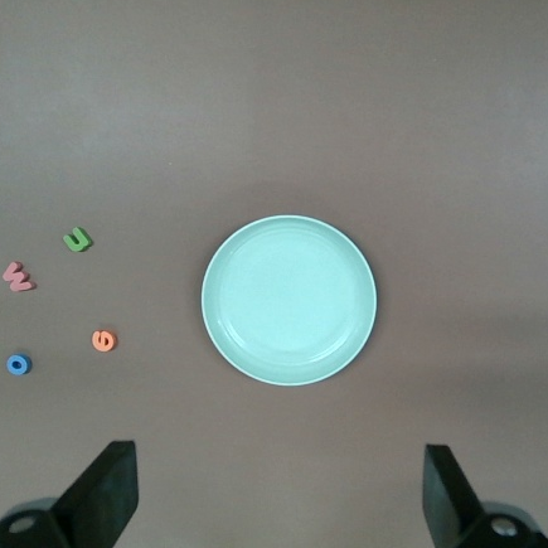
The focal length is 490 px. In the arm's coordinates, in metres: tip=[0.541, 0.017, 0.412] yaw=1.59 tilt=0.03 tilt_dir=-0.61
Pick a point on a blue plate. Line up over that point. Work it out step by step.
Blue plate: pixel (290, 285)
Going straight down, the gripper lands at: (311, 278)
Gap right in the image ≈ -0.024 m
Gap up in the image ≈ -0.008 m
Image right, in the arm's axes = (cos(yaw), sin(yaw)) = (cos(1.59), sin(1.59)) = (-0.019, 1.000)
Image up, in the arm's axes = (-sin(yaw), cos(yaw)) = (-1.000, -0.019)
Move = gap right × image right + gap up × image up = -0.024 × (-0.019, 1.000) + (-0.008) × (-1.000, -0.019) = (0.008, -0.024) m
Goal = tip + move = (0.541, 0.017) + (0.008, -0.024) = (0.549, -0.007) m
Distance to move = √(0.008² + (-0.024)²) = 0.025 m
Lined up to begin with (within 0.02 m)? 0.025 ≥ 0.02, so no
